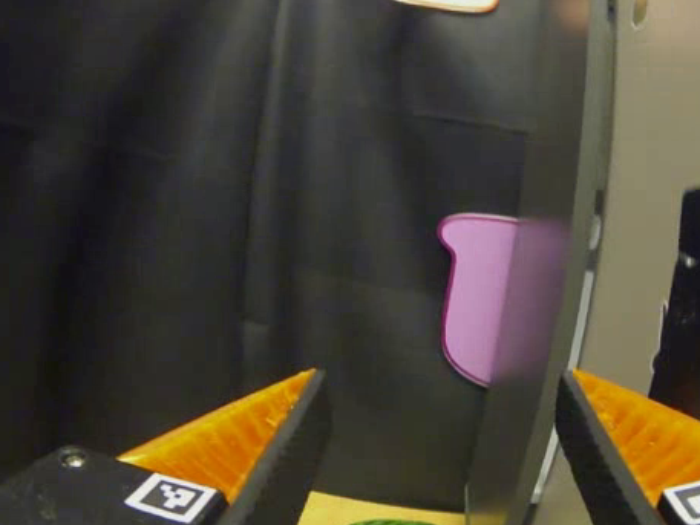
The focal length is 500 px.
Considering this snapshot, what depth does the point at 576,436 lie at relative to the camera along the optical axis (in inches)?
4.58

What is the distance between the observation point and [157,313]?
528 mm

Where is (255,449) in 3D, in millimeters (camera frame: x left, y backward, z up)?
(24, -107, -50)

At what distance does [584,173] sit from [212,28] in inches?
18.81

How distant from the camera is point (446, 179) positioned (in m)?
0.659

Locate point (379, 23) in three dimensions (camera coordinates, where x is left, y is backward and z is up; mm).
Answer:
(-31, -636, 393)

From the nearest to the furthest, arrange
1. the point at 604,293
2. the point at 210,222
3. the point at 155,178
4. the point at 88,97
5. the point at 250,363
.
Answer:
the point at 604,293 → the point at 88,97 → the point at 155,178 → the point at 210,222 → the point at 250,363

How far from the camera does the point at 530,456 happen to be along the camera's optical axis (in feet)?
1.055

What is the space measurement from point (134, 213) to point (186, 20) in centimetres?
24.4

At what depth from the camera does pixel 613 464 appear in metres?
0.088

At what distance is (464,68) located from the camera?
2.033 ft

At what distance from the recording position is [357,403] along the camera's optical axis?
74.3cm

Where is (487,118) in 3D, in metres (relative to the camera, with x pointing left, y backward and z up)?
(-0.188, -0.627, 0.224)

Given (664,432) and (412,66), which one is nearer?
(664,432)

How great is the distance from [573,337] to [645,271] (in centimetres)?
9.4

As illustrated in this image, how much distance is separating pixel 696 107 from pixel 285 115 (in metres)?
0.568

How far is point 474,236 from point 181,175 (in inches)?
15.17

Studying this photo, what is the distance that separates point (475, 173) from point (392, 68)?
211 millimetres

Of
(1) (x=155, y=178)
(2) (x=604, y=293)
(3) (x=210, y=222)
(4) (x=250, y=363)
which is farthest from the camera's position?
(4) (x=250, y=363)

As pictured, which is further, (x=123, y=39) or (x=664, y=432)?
(x=123, y=39)

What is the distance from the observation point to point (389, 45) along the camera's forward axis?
2.093 feet

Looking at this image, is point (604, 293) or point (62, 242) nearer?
point (604, 293)

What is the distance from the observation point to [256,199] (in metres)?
0.651
